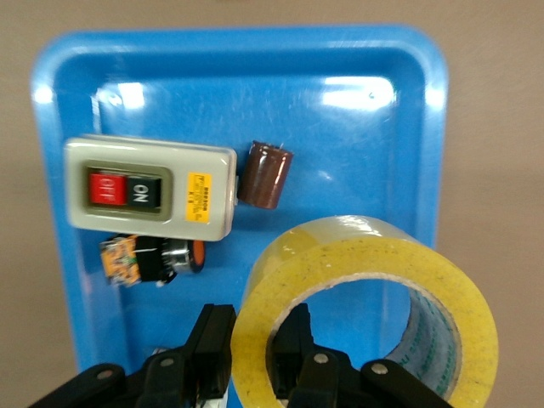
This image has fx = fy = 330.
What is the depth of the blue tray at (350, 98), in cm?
22.4
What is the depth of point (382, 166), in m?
0.243
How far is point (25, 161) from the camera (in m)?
0.245
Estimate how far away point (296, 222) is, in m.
0.253
